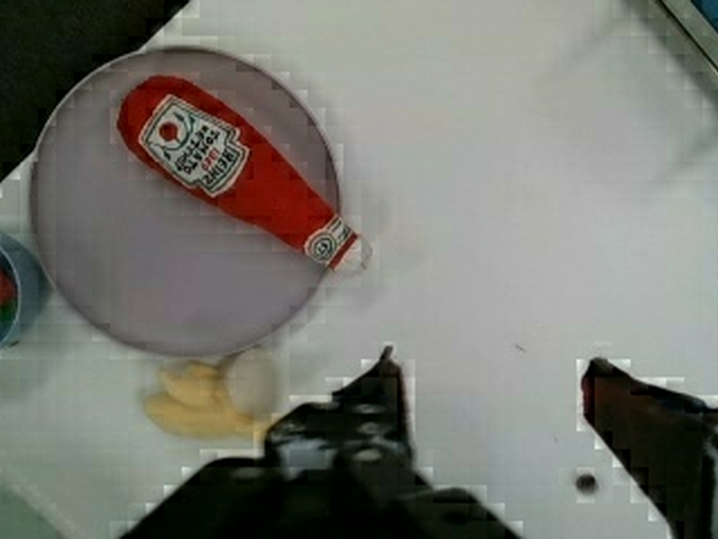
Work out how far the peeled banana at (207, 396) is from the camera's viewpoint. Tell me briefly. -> The camera sees the peeled banana at (207, 396) at a depth of 57.6 cm.
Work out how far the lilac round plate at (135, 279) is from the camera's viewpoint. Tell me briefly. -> The camera sees the lilac round plate at (135, 279) at a depth of 58.4 cm.
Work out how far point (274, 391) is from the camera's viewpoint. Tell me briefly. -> The camera sees point (274, 391) at a depth of 58.9 cm.
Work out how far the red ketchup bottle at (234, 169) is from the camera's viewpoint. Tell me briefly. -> The camera sees the red ketchup bottle at (234, 169) at a depth of 54.7 cm.
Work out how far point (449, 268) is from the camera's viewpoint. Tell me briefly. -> The camera sees point (449, 268) at a depth of 59.1 cm.
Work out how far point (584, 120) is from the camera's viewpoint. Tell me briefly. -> The camera sees point (584, 120) at a depth of 59.0 cm.
